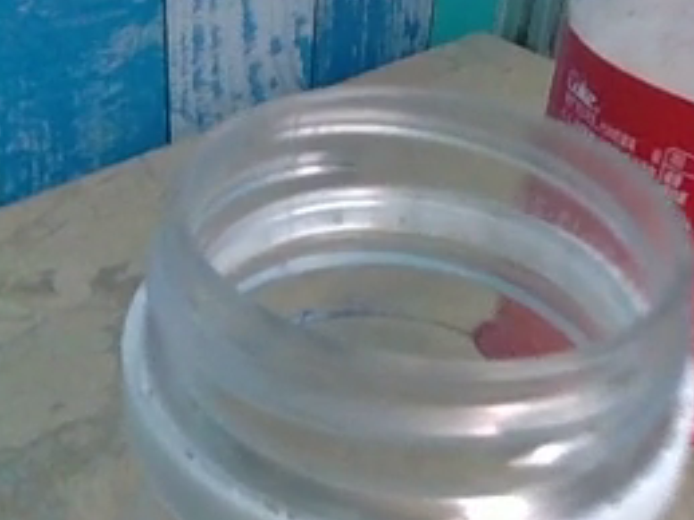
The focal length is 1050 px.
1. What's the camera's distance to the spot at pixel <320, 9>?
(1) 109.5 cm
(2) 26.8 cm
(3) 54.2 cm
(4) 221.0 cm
(3) 54.2 cm
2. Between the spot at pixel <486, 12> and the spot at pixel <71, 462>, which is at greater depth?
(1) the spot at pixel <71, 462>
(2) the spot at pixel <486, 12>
(2) the spot at pixel <486, 12>
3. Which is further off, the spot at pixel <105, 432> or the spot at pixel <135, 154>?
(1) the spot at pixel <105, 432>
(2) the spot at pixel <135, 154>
(2) the spot at pixel <135, 154>
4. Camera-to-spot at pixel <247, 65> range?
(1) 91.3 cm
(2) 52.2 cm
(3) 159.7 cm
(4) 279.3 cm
(2) 52.2 cm
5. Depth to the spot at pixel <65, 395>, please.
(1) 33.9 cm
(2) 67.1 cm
(1) 33.9 cm
